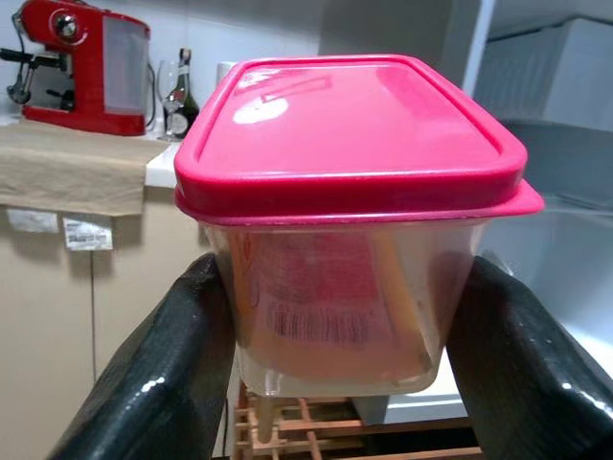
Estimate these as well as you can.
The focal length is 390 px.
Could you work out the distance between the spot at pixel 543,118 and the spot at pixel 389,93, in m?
0.427 m.
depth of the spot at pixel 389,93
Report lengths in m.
0.101 m.
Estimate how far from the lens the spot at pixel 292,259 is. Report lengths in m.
0.074 m.
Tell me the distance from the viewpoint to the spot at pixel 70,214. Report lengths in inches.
25.5 in.
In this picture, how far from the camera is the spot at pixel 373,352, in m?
0.094 m.
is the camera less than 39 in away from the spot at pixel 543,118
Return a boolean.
True
